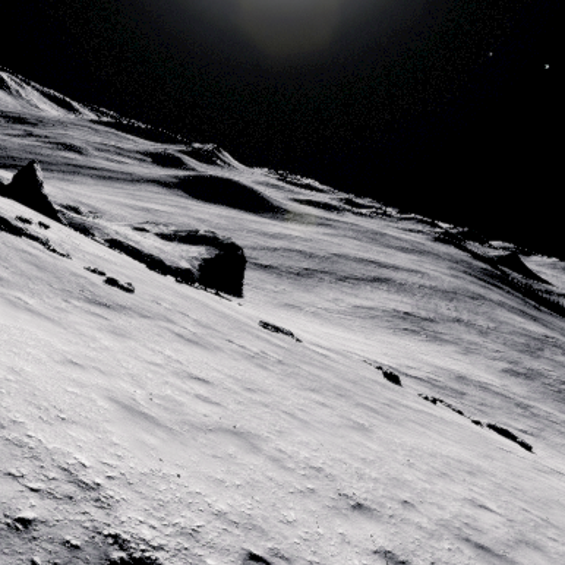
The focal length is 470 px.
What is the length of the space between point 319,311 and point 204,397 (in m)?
45.2

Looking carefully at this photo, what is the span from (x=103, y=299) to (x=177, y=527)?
923cm

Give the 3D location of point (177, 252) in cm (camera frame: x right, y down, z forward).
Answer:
(-1011, -271, 4689)

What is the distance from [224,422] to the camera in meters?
7.80

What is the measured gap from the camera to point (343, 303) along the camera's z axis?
60.7 m

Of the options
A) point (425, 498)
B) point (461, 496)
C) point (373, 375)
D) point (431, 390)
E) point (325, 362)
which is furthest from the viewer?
point (431, 390)

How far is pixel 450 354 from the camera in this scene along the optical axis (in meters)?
45.8

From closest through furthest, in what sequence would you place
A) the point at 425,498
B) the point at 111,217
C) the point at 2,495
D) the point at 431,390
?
the point at 2,495
the point at 425,498
the point at 431,390
the point at 111,217

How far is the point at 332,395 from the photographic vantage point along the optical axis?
1315cm

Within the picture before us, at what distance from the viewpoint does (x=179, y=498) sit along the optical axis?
491 centimetres

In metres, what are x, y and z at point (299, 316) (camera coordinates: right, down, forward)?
(1.71, 3.40, 43.44)

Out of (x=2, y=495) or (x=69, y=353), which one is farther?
(x=69, y=353)

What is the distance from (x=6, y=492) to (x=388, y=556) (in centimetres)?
466

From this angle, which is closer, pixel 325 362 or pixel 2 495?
pixel 2 495

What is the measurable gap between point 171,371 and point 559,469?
16.1m

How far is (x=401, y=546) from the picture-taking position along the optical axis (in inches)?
248

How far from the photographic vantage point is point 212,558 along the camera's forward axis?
13.7 ft

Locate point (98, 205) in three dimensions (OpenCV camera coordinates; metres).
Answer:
(-29.39, -11.99, 78.30)

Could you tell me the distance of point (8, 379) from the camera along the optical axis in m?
5.44

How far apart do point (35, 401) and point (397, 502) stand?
5789 millimetres

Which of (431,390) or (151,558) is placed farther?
(431,390)

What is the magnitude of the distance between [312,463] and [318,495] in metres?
1.00

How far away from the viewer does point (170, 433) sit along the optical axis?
6.49 meters
